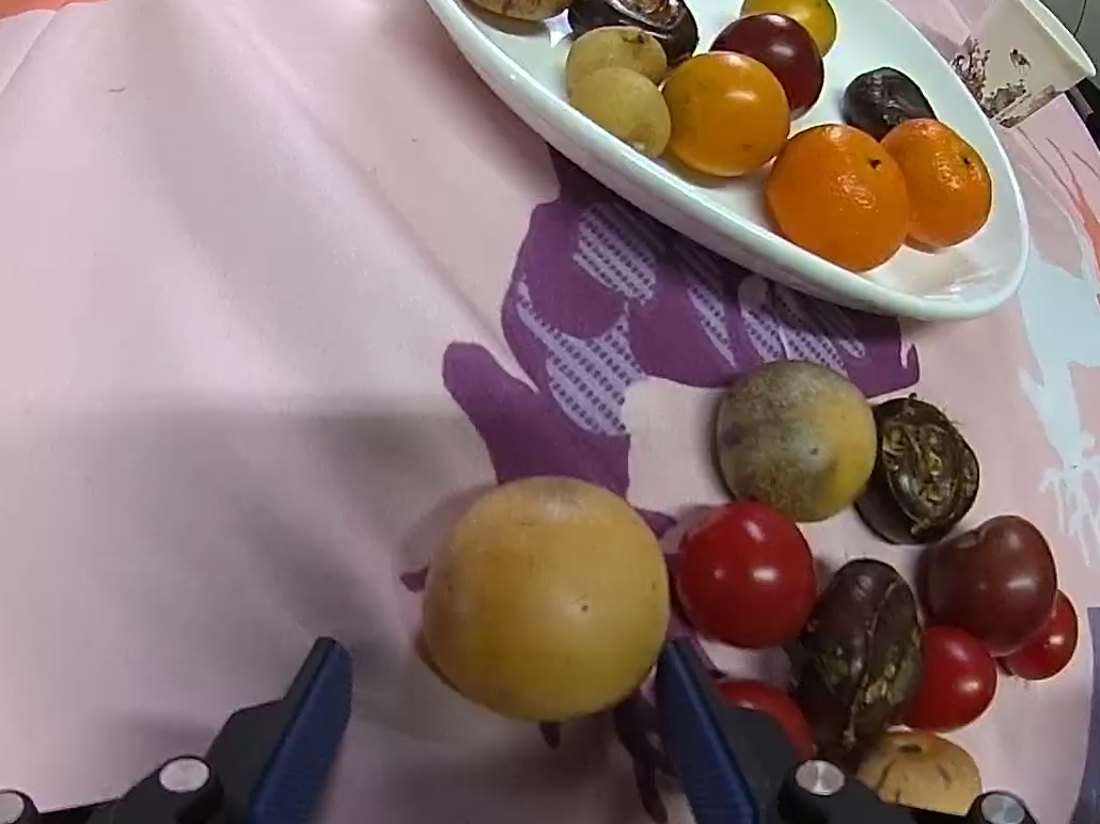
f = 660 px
How wide is the tan round fruit at pixel (x=547, y=586), for grasping purposes?
0.043 m
